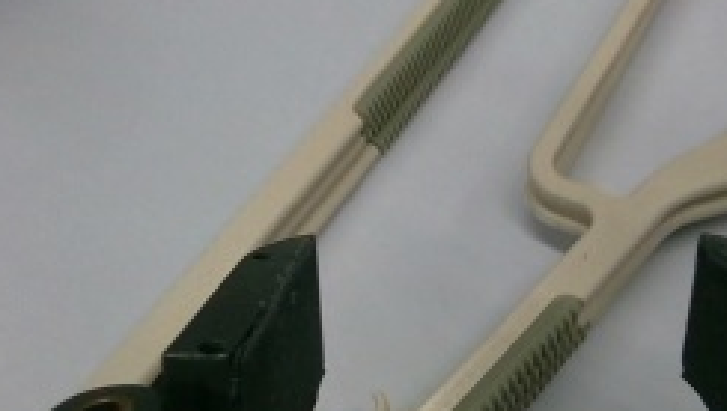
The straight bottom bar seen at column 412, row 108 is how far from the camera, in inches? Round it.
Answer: It's about 8in away.
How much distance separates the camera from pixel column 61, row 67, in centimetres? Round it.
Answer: Maybe 24cm.
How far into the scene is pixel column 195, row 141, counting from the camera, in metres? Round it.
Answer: About 0.20m from the camera.
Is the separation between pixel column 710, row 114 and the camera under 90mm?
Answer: No
